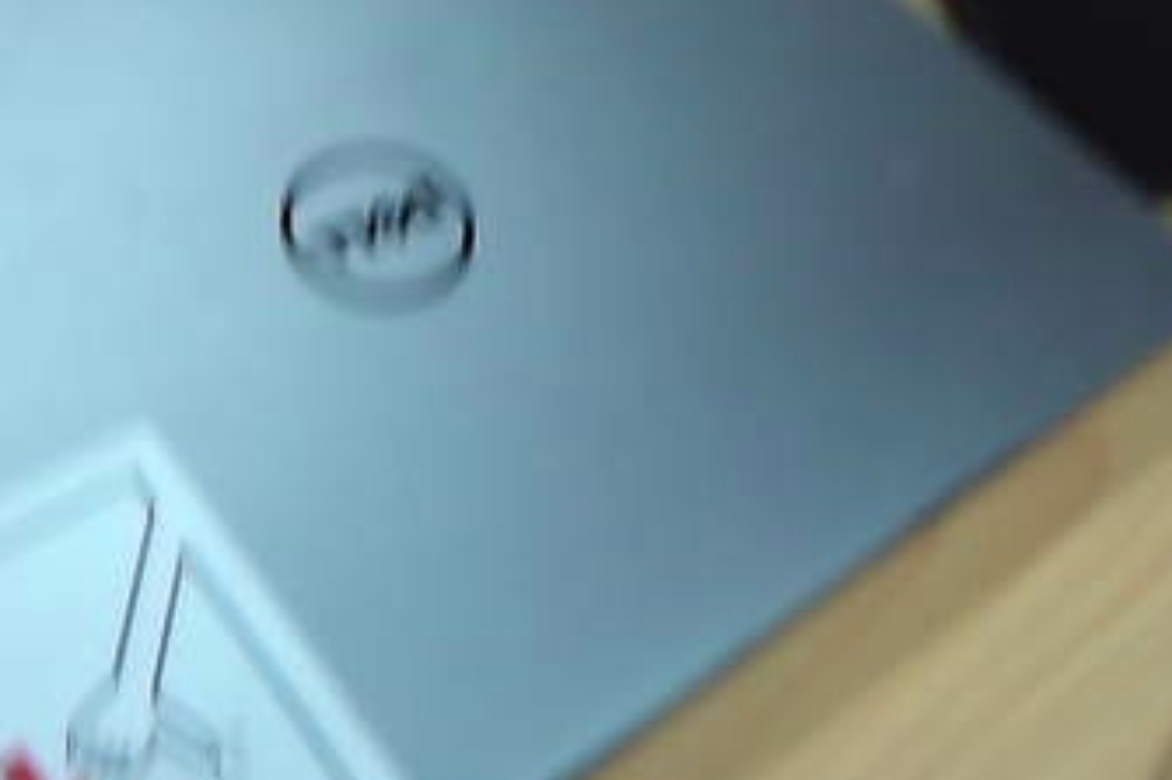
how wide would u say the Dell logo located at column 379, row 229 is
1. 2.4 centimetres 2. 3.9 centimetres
2
